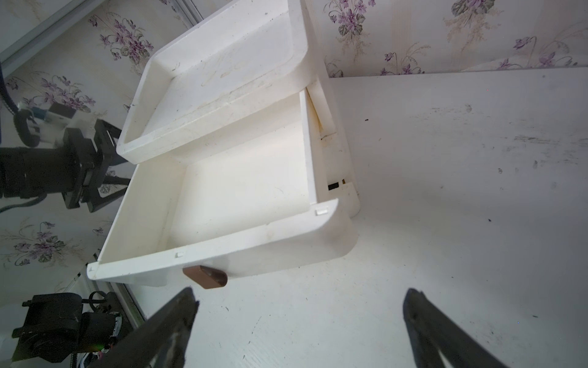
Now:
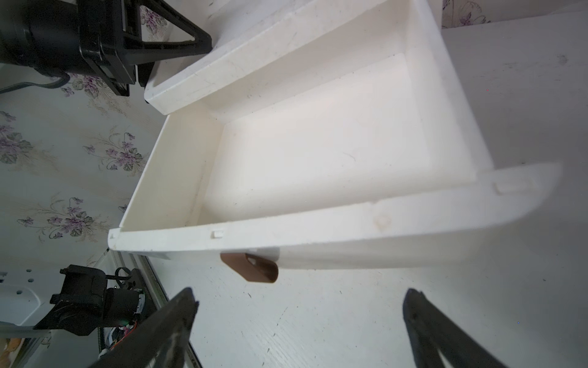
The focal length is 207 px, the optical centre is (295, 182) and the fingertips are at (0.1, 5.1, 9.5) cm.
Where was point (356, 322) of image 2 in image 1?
[318, 323]
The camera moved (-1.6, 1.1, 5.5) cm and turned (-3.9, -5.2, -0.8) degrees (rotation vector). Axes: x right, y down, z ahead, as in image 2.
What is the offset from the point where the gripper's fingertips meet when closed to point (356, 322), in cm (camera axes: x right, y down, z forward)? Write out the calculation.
Match in image 1: (318, 323)
Lens distortion: small
Without the rotation = (318, 323) rotated by (3.9, 5.2, 0.8) degrees = (334, 305)
Shift in x = 334 - 356 = -22 px
Pixels from centre = 334 - 295 = 39 px
Depth = (focal length · move right - pixels from centre · move ahead) / shift = (207 · (-1.6) - 39 · 5.5) / (-22) = (-331.2 - 214.5) / (-22) = -545.7 / (-22) = 24.8 cm
Right of the camera ≈ 7.2 cm
Down from the camera ≈ 15.6 cm
Offset = (right, down, depth) - fingertips = (7.2, 15.6, 24.8) - (0.1, 5.1, 9.5) = (7.1, 10.5, 15.3) cm
Between the fingers? no
